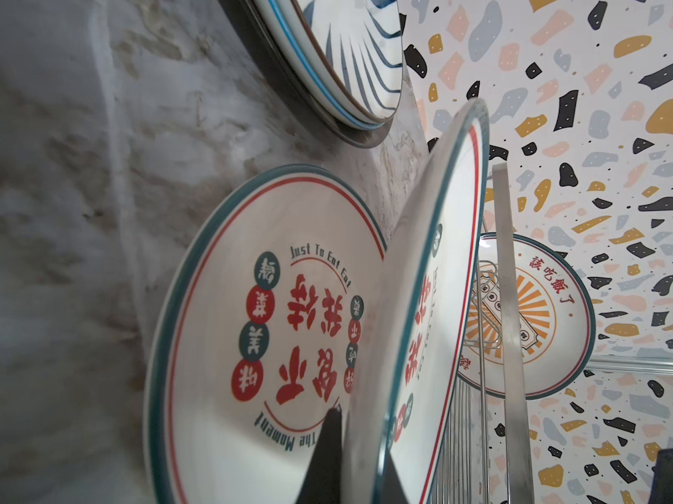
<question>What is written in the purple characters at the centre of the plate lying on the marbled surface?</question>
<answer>The characters are red, not purple.</answer>
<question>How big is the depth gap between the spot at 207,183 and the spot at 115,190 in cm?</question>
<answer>2.9 cm.</answer>
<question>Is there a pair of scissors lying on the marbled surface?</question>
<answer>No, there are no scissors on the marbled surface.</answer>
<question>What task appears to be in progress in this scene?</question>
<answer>Placing plates in a rack</answer>
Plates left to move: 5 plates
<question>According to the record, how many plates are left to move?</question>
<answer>5 plates</answer>
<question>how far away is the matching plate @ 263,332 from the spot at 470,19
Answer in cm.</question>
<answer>47.5 cm.</answer>
